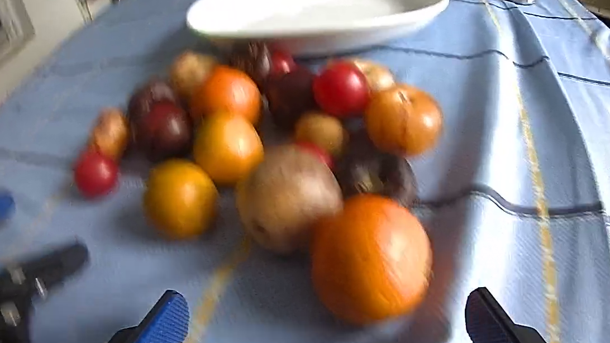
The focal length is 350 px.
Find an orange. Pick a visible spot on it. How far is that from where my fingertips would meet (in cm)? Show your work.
Where the fingertips would meet: at (332, 290), depth ≈ 12.9 cm
Orange: at (371, 254), depth ≈ 10.6 cm
Ahead = object depth − fingertip depth = 10.6 − 12.9 = -2.3 cm
Right of the fingertips ≈ 1.2 cm
Down from the fingertips ≈ -1.8 cm
Straight-line distance = √(ahead² + right² + down²) = √((-2.3)² + 1.2² + (-1.8)²) = 3.2 cm
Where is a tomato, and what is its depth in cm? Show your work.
Location: (341, 87)
Edges: (314, 94), (367, 85)
Apparent size = √((367 − 314)² + (94 − 85)²) = 54 px
True size ≈ 2.9 cm
Distance = focal length × true size ÷ apparent size = 350 × 2.9 ÷ 54 = 18.8 cm
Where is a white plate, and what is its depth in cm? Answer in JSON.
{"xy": [319, 9], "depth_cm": 33.5}
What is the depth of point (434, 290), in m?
0.133
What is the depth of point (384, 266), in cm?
10.5
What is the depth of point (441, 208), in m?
0.162
